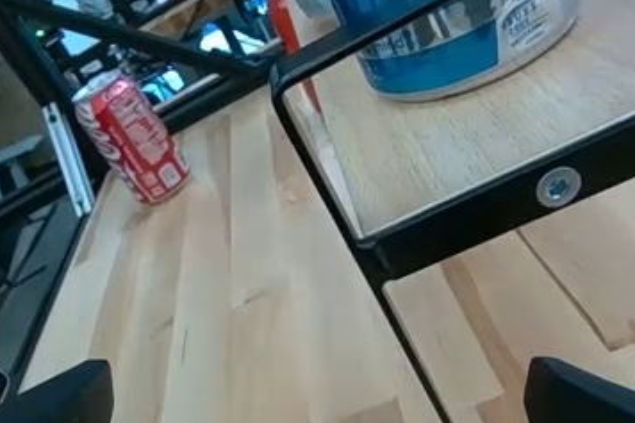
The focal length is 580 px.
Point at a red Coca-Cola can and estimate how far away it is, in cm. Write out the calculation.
Pixel: (122, 124)
Endpoints: (91, 79), (171, 195)
Span in the image = sqrt((171 - 91)^2 + (195 - 79)^2) = 141 px
Real span: about 13.3 cm
Depth = focal length * real span / span in the image = 580 * 13.3 / 141 = 54.7 cm
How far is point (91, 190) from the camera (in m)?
0.733
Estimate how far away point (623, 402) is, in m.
0.084
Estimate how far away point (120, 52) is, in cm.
74.9
